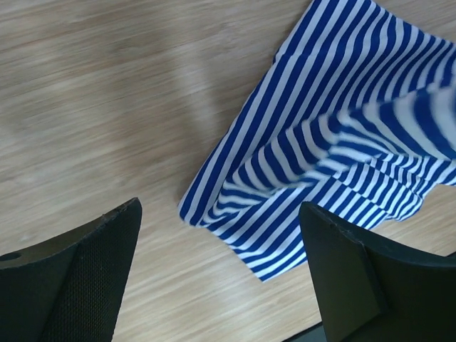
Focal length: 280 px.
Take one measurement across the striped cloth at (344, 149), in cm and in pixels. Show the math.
Real size ≈ 21.5 cm
Edge pixels: (260, 279), (422, 32)
Size in pixels = √((422 - 260)² + (279 - 32)²) = 295 px
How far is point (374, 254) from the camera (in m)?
0.078
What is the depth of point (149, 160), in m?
0.180
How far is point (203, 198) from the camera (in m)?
0.189
